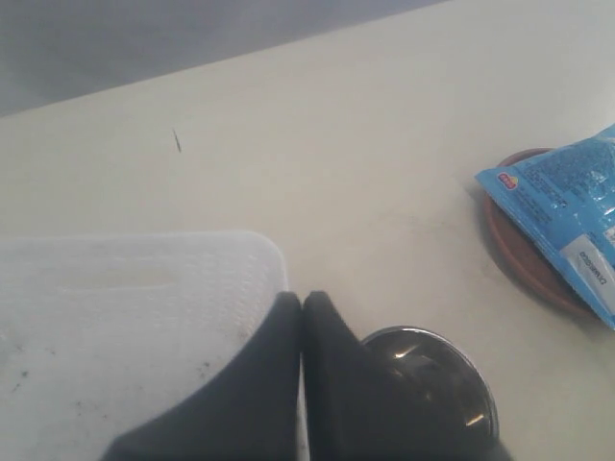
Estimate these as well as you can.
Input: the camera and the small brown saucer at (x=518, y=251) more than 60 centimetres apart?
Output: no
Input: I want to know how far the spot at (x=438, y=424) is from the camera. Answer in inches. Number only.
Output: 2.4
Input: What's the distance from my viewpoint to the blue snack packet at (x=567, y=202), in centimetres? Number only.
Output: 31.8
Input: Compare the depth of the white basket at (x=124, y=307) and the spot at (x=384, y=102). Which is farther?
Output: spot at (x=384, y=102)
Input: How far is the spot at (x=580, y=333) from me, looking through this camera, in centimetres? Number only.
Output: 31.2
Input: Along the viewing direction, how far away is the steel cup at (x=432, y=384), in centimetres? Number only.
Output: 21.6
